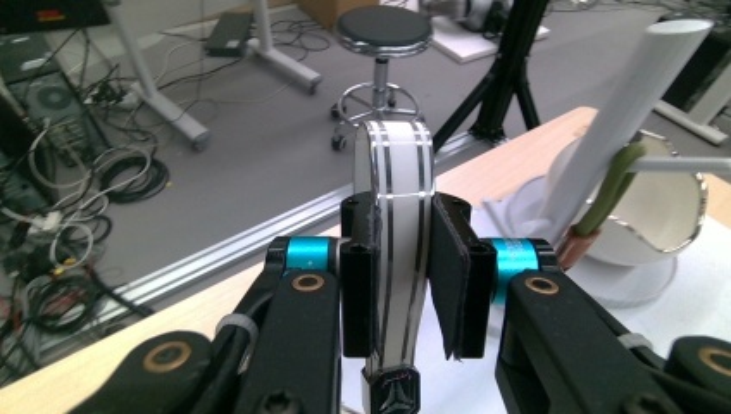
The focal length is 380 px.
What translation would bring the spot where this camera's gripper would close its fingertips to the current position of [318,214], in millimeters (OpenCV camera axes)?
(-166, 18, 1115)

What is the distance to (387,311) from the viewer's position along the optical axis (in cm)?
9.7

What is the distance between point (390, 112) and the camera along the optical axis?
1439 millimetres

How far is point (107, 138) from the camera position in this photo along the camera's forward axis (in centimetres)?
141.6

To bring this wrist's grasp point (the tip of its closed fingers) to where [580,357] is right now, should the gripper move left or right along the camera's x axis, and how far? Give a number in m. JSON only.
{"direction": "right", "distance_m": 0.020}

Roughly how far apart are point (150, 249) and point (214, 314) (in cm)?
92.1

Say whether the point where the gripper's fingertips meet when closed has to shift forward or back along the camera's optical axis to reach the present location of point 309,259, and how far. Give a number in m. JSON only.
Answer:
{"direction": "back", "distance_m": 0.030}

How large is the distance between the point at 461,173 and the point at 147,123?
1455mm

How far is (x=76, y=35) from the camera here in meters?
1.82

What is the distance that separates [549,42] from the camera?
2129 mm

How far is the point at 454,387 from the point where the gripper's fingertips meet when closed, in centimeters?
23.9

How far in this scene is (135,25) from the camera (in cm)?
149.3

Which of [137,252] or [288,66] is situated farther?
[288,66]

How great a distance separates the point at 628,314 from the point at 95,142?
5.209ft

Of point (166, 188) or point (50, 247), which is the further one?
point (166, 188)

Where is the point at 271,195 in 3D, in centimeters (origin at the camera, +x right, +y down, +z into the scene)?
(-32.1, -3.8, 127.5)

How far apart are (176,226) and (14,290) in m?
0.42

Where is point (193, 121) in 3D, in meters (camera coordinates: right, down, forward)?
(-0.654, -0.324, 1.418)

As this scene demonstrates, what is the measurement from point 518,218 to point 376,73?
1.03 m

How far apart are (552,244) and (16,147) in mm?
1464

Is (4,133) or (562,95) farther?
(562,95)

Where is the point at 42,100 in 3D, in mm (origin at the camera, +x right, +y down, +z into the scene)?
(-1020, -334, 1171)

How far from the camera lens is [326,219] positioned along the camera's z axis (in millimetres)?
1216

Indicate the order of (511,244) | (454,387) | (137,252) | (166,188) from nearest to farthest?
1. (511,244)
2. (454,387)
3. (137,252)
4. (166,188)

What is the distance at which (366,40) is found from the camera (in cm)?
109.6

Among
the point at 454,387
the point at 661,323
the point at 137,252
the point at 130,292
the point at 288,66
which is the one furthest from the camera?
the point at 288,66

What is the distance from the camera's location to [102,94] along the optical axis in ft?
5.06
